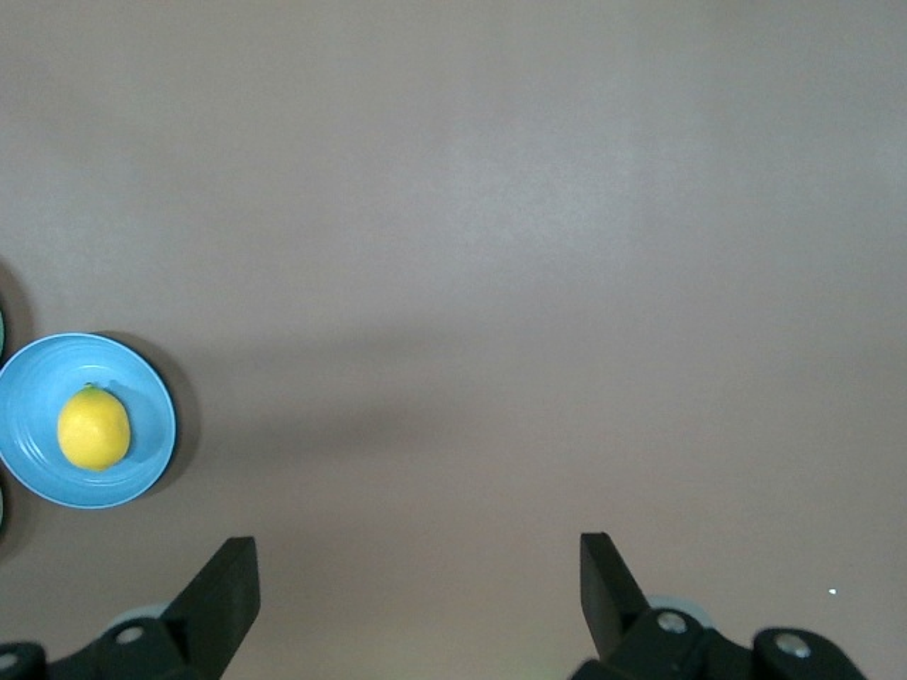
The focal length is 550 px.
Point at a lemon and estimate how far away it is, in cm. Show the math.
Pixel: (92, 424)
Edges: (67, 403), (122, 458)
Apparent size = sqrt((122 - 67)**2 + (458 - 403)**2) = 78 px
True size ~ 7.7 cm
Distance from the camera = focal length * true size / apparent size = 550 * 7.7 / 78 = 54.3 cm
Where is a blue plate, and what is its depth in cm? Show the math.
Pixel: (54, 367)
Edges: (87, 335), (87, 507)
Apparent size = 507 - 335 = 172 px
True size ~ 19.3 cm
Distance from the camera = focal length * true size / apparent size = 550 * 19.3 / 172 = 61.7 cm
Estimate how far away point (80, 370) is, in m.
0.594
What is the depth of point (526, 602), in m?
0.655
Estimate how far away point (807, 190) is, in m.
0.592
